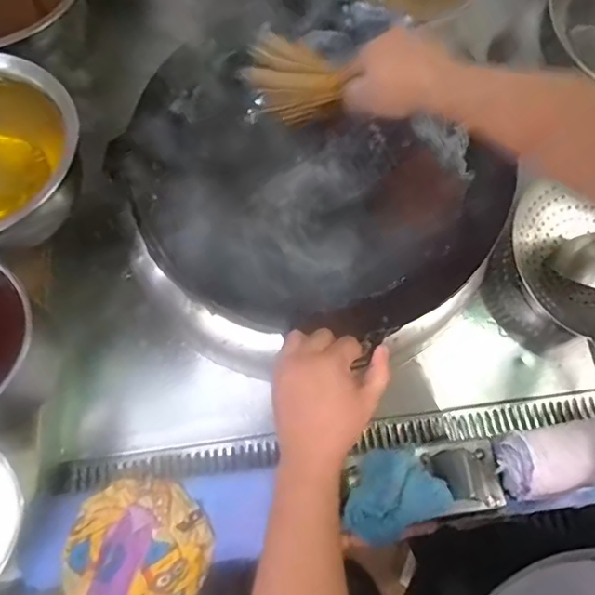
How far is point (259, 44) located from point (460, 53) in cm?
39.2

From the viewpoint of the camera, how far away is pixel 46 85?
2.135ft

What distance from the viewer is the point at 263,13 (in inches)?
27.21

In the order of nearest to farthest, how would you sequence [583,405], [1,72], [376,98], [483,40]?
[376,98]
[1,72]
[583,405]
[483,40]

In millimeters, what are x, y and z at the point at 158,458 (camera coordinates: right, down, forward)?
(-178, 207, 684)

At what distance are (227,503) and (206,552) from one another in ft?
0.190

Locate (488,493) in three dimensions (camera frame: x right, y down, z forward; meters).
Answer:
(0.220, 0.224, 0.593)

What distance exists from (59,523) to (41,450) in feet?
0.294

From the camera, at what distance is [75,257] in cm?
74.6

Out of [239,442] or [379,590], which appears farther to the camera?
[379,590]

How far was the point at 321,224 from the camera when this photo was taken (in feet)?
2.157

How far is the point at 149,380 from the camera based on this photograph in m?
0.728

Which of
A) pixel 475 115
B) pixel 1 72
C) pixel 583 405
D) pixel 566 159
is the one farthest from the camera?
pixel 583 405

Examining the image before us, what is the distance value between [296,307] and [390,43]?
28.7 centimetres

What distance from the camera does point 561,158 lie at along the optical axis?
1.206 ft

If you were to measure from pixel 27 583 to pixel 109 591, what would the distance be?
0.330 ft

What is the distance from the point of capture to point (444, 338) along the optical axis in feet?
2.973

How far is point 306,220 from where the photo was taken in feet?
2.174

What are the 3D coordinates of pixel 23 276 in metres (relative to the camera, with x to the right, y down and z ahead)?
(-0.348, -0.028, 0.676)

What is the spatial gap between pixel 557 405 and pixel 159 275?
0.561 meters

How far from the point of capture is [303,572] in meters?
0.358

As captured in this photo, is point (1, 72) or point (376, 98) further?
point (1, 72)

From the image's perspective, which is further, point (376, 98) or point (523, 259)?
point (523, 259)
